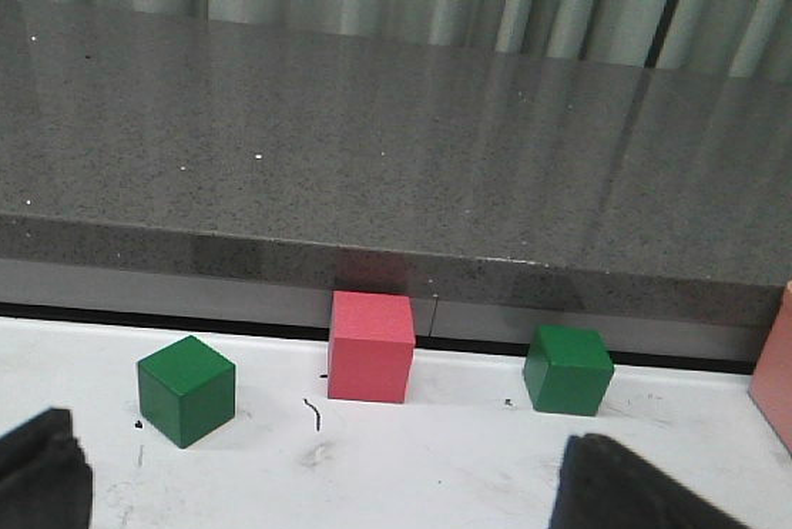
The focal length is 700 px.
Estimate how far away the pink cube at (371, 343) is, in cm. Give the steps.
True size ≈ 8.1 cm
Edge pixels: (367, 399), (375, 294)
Size in pixels = √((375 - 367)² + (399 - 294)²) = 105 px
Distance = focal length × true size / size in pixels = 700 × 8.1 / 105 = 54.0 cm
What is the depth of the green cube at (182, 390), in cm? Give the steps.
True size ≈ 7.4 cm
Edge pixels: (143, 416), (229, 360)
Size in pixels = √((229 - 143)² + (416 - 360)²) = 103 px
Distance = focal length × true size / size in pixels = 700 × 7.4 / 103 = 50.3 cm
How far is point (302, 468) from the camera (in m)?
0.47
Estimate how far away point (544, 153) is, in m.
0.73
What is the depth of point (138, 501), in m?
0.44
